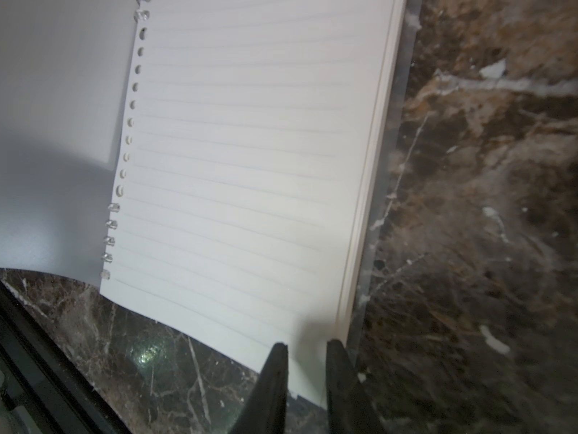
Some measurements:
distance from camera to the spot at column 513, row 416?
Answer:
about 7.4 cm
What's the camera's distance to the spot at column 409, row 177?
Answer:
about 9.0 cm
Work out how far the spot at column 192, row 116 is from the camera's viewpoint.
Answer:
about 13.5 cm
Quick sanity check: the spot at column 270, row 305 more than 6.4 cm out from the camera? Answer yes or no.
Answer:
yes
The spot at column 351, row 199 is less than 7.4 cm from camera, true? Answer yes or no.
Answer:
no
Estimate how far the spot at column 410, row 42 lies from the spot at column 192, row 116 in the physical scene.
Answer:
about 10.9 cm
